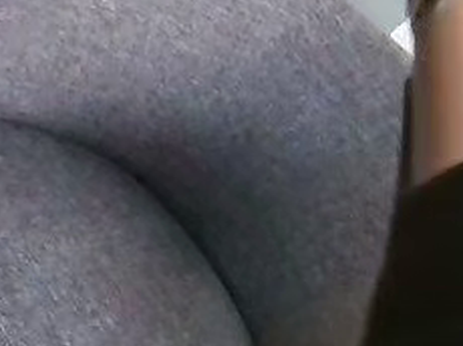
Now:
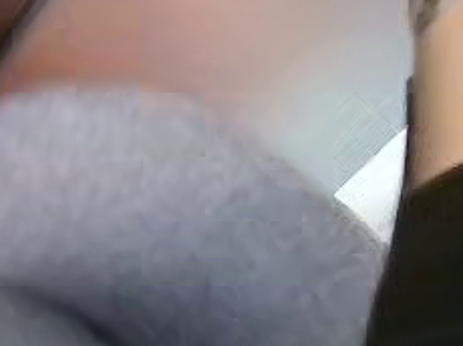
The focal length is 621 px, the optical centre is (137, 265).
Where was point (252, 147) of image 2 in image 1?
out of view
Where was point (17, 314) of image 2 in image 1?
[66, 159]
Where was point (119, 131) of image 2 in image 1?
out of view
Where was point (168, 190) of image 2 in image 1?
[217, 30]
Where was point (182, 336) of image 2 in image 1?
[223, 184]
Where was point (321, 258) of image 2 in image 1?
[370, 105]
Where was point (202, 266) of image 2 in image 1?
[247, 113]
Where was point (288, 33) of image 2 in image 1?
out of view
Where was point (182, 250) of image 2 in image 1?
[228, 96]
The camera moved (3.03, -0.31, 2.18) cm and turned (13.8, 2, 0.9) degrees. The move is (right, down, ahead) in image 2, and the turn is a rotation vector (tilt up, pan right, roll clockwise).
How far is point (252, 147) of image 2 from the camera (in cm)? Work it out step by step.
Same point in image 1: out of view, so can't triangulate
Estimated depth ~ 87.6 cm
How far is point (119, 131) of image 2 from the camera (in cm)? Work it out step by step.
Same point in image 1: out of view, so can't triangulate
Estimated depth ~ 75.4 cm
